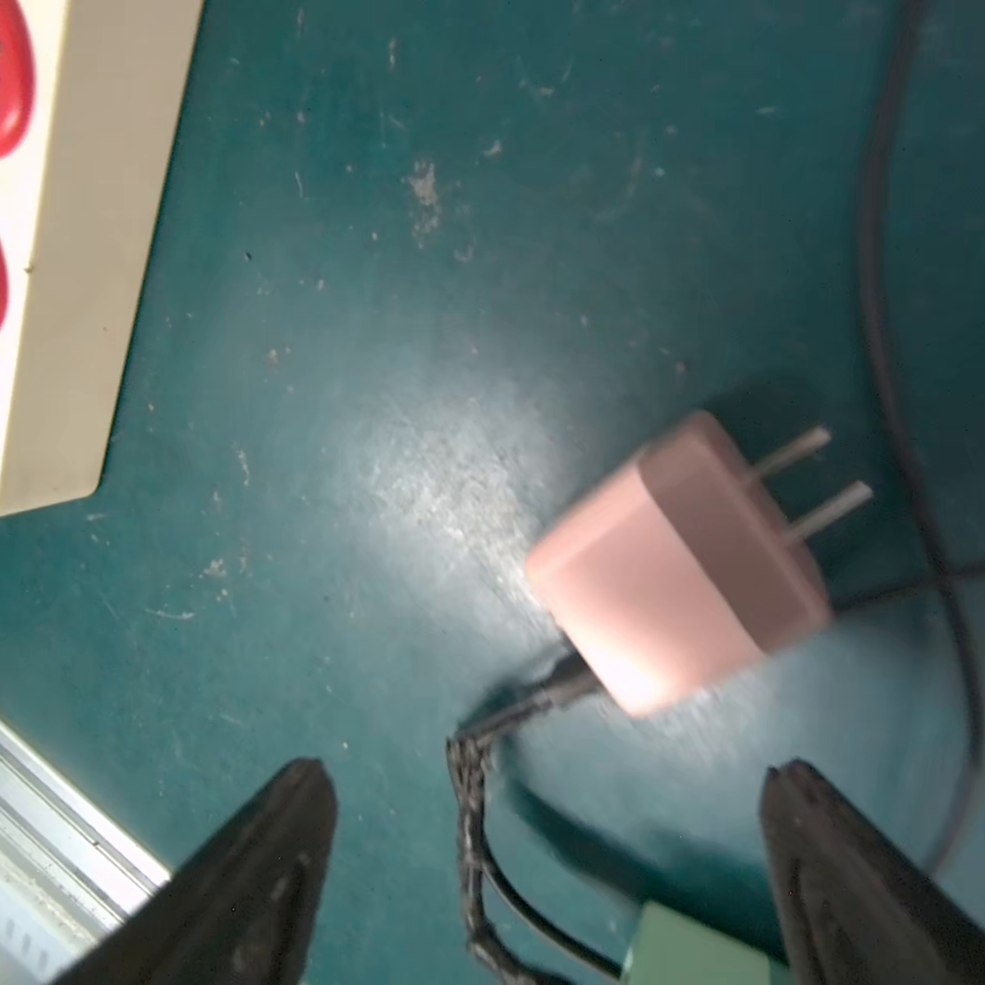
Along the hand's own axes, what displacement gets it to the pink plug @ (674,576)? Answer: 2.5 cm to the right; 2.6 cm up; 2.4 cm forward
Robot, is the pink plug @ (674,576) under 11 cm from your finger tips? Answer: yes
